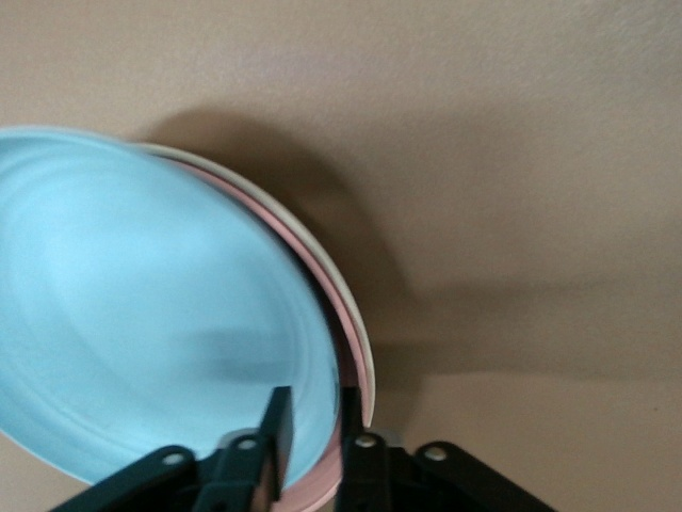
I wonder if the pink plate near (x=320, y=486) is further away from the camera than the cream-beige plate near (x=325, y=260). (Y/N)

Y

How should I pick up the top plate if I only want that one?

Grip its rim and lift gently.

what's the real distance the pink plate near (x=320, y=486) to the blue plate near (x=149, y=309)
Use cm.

about 11.2 cm

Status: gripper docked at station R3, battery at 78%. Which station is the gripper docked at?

Station R3.

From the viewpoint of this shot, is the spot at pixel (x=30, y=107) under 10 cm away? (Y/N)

N

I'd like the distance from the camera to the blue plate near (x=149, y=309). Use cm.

about 19.2 cm

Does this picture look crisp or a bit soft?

It looks a bit soft and blurry.

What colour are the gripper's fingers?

The gripper's fingers are black.

